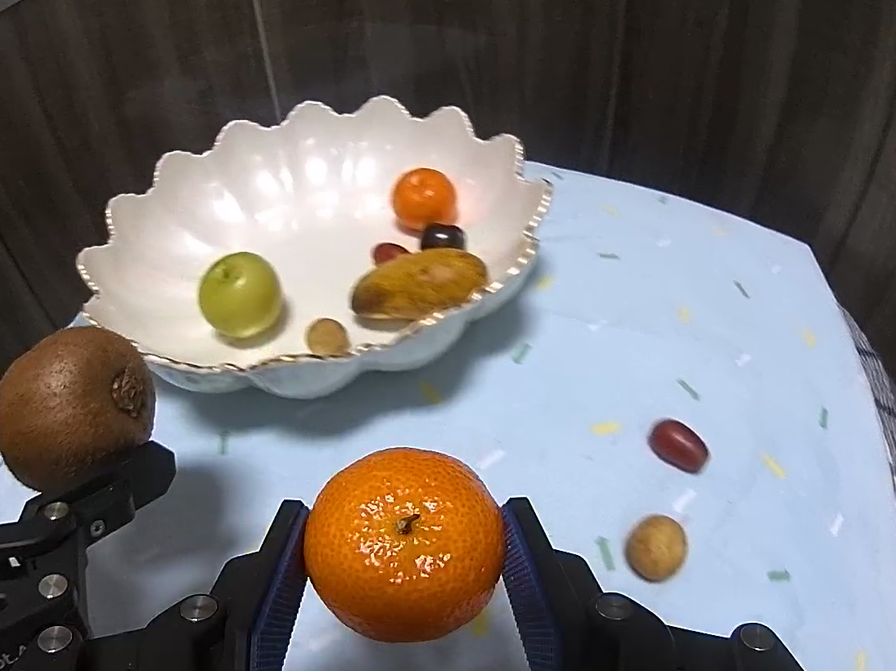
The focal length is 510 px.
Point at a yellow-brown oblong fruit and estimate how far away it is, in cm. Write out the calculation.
Pixel: (419, 294)
Endpoints: (352, 308), (482, 262)
Apparent span = sqrt((482 - 352)^2 + (308 - 262)^2) = 138 px
Real span: about 7.4 cm
Distance from the camera = focal length * real span / apparent span = 510 * 7.4 / 138 = 27.3 cm
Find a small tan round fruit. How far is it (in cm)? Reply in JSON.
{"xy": [655, 546], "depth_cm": 17.9}
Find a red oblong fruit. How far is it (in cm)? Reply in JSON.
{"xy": [677, 445], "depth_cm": 21.7}
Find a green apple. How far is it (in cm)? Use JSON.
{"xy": [238, 294], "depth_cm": 25.9}
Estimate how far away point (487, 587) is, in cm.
10.2
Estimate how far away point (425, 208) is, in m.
0.320
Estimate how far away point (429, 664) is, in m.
0.177
